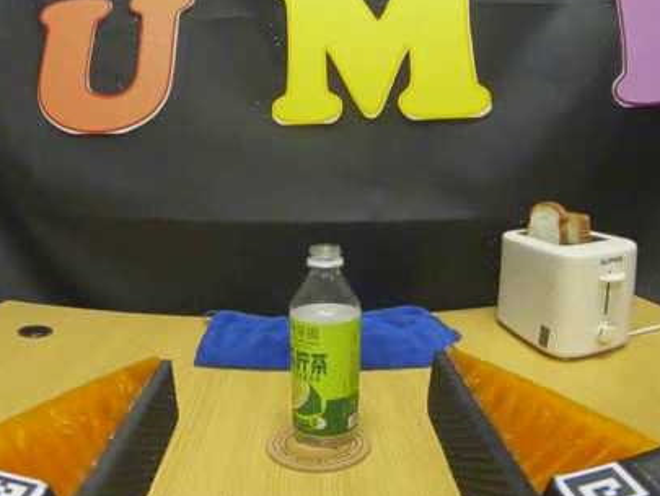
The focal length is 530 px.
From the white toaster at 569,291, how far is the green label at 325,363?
12.6 in
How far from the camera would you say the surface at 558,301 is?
22.9 in
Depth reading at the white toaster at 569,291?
22.3 in
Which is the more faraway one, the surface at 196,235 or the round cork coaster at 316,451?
the surface at 196,235
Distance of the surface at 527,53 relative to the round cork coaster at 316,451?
27.6 in
